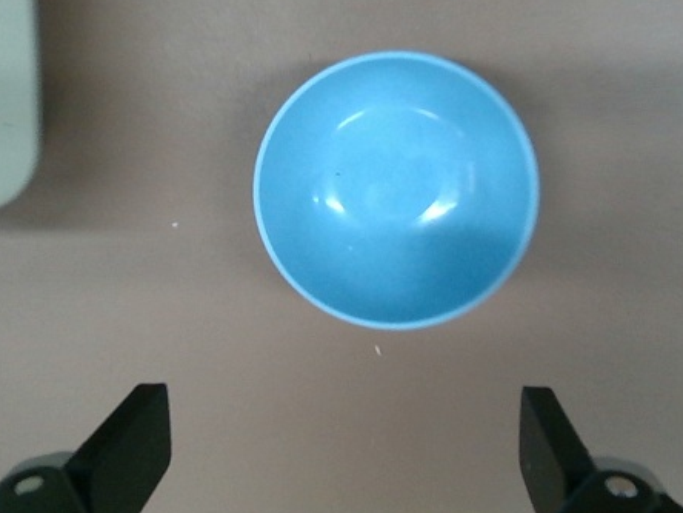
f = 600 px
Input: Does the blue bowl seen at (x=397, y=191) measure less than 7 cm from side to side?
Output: Nope
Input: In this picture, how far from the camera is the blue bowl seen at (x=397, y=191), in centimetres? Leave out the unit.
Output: 32.8
